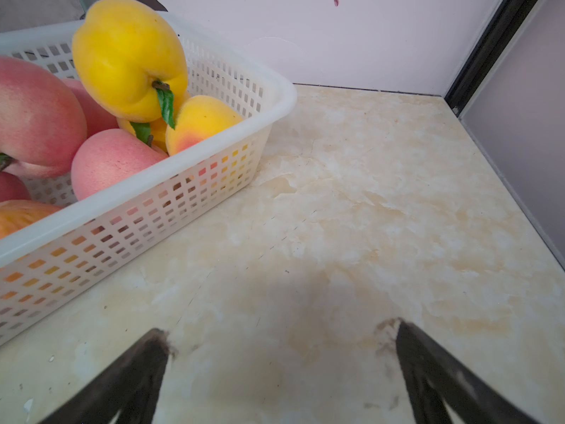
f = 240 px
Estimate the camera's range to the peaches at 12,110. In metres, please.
Around 0.154 m
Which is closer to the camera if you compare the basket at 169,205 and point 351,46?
The basket at 169,205
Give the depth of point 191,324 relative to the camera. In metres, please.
Around 0.191 m
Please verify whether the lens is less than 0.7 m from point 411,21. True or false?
True
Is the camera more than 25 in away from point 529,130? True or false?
False
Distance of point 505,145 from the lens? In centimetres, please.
Around 38.2 cm
